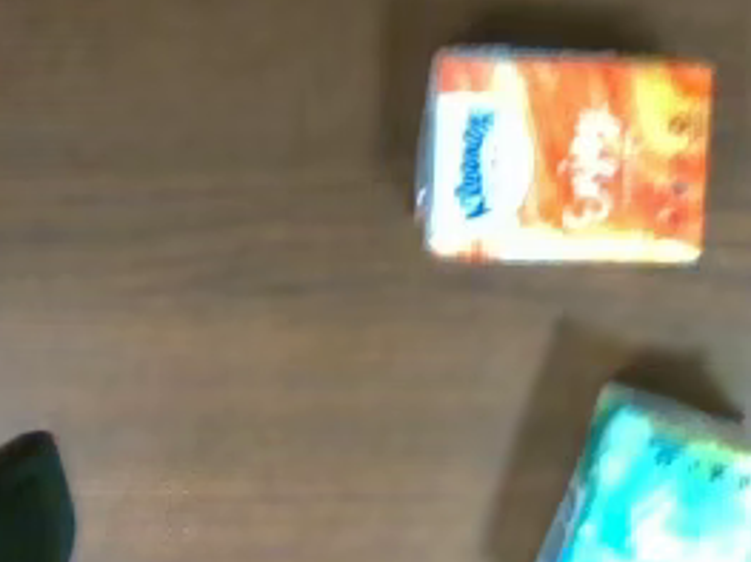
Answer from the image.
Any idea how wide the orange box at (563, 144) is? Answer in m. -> 0.076 m
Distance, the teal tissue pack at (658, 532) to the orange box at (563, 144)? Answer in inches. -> 4.3 in
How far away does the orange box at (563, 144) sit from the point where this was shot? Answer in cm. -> 24.6 cm
